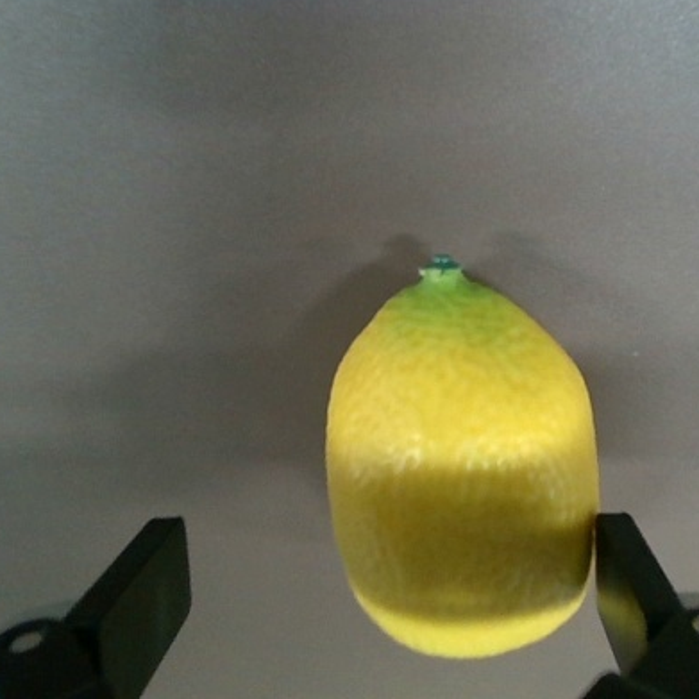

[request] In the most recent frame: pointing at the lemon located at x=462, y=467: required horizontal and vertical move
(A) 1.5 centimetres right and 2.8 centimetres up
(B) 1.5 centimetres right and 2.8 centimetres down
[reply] A
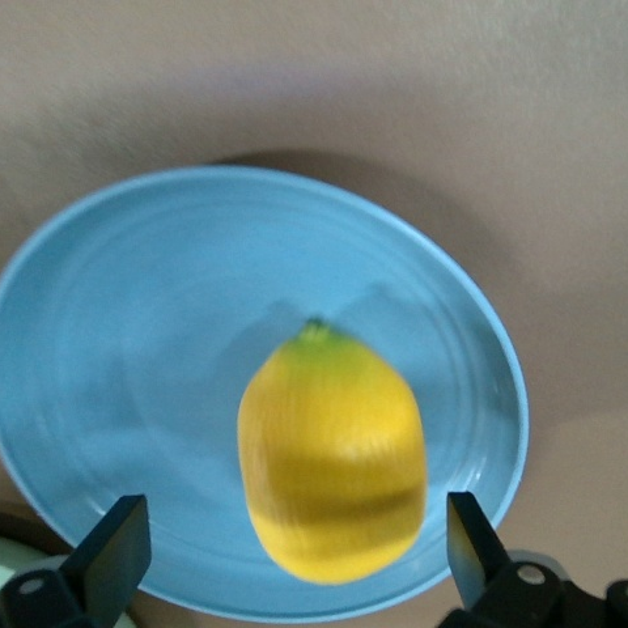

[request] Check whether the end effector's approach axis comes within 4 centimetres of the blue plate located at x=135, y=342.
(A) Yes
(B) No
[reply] B
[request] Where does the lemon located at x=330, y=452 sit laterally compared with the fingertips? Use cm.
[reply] 1.0 centimetres right
